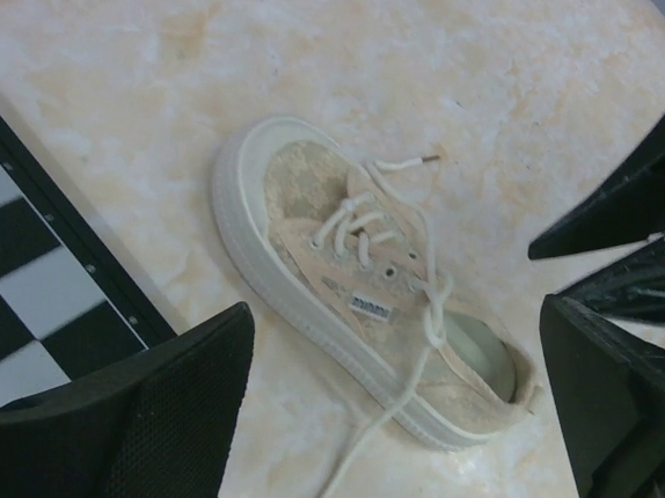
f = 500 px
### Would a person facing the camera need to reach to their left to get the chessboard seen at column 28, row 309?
No.

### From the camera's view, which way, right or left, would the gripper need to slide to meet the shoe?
Left.

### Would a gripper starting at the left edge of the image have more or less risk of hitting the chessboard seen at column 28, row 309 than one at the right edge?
More.

